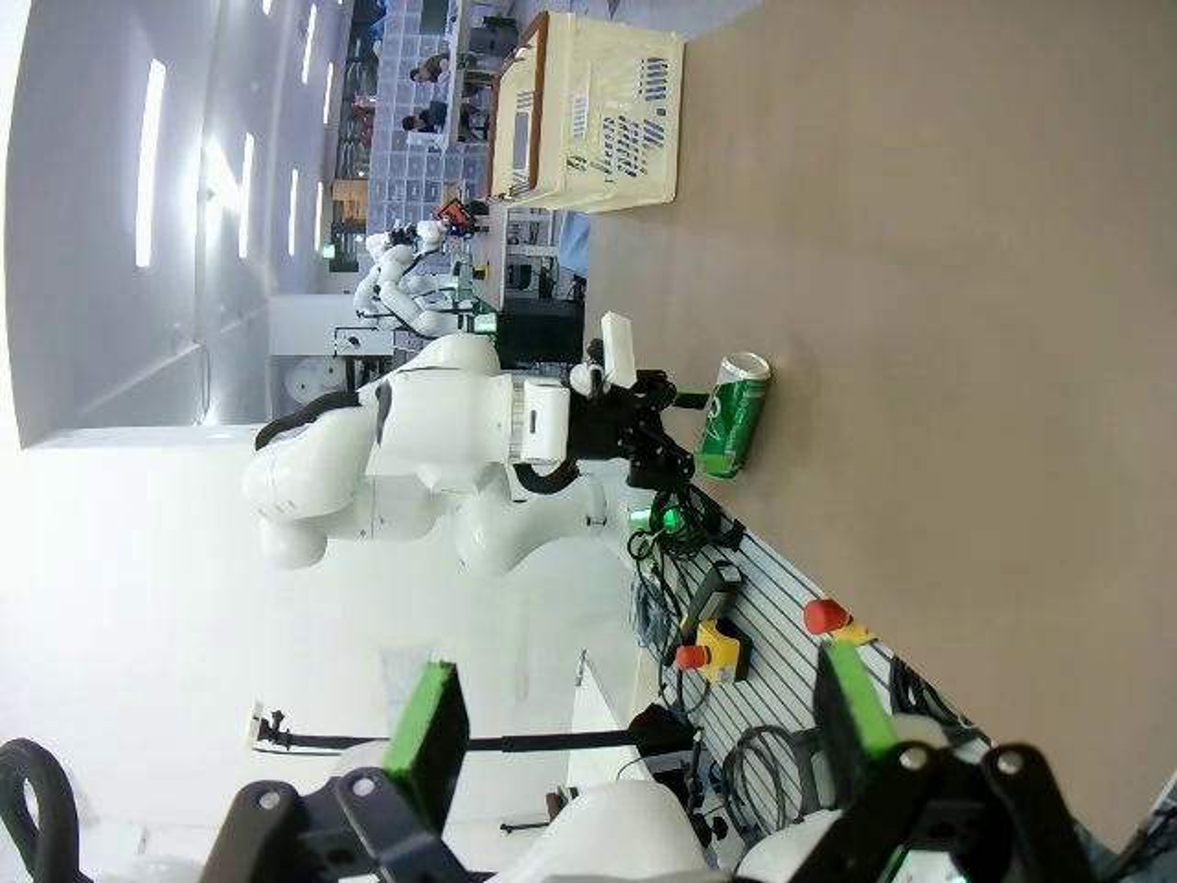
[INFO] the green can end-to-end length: 14.1 centimeters.
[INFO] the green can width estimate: 5.3 centimeters.
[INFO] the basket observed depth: 78.4 centimeters.
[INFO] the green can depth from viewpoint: 66.2 centimeters.
